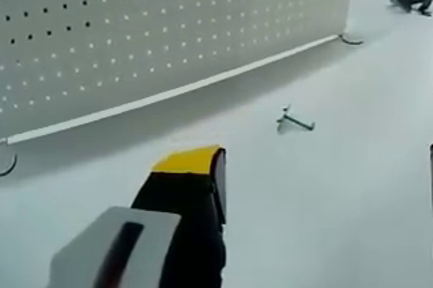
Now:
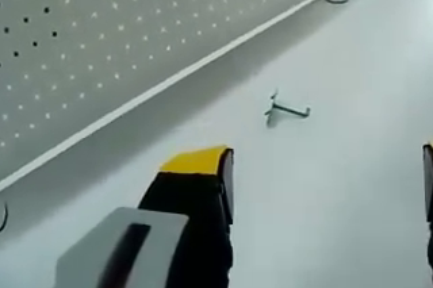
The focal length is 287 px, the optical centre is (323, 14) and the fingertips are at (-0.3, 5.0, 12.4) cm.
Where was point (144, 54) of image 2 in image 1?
[163, 61]
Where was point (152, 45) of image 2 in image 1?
[171, 55]
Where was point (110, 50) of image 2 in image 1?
[133, 51]
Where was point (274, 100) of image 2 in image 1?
[286, 112]
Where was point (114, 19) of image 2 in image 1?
[142, 25]
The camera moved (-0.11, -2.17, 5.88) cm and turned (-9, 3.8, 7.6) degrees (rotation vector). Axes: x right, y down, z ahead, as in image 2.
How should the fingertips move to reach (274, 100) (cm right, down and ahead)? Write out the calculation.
Match in image 1: (286, 112)
Lens distortion: small
Without the rotation = (286, 112) rotated by (9, -3.8, -7.6) degrees = (278, 70)
Parallax in y = 70 - 100 = -30 px
Pixels from centre = 70 - 14 = 56 px
Depth = (focal length * move down - pixels from centre * move ahead) / parallax = (287 * (-2.17) - 56 * 5.88) / (-30) = (-622.79 - 329.28) / (-30) = -952.07 / (-30) = 31.7 cm
Right of the camera ≈ -5.6 cm
Down from the camera ≈ 9.9 cm
From the fingertips = (right, down, depth) - fingertips = (-5.6, 9.9, 31.7) - (-0.3, 5.0, 12.4) = (-5.3, 4.9, 19.3) cm
Between the fingers? no
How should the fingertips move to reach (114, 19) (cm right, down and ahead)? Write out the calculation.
Match in image 1: (142, 25)
Lens distortion: too large to triangulate
Depth by eye ≈ 24.7 cm
Right of the camera ≈ -22.3 cm
Down from the camera ≈ 0.5 cm
From the fingertips = (right, down, depth) - fingertips = (-22.3, 0.5, 24.7) - (-0.3, 5.0, 12.4) = (-22.0, -4.5, 12.3) cm
Between the fingers? no
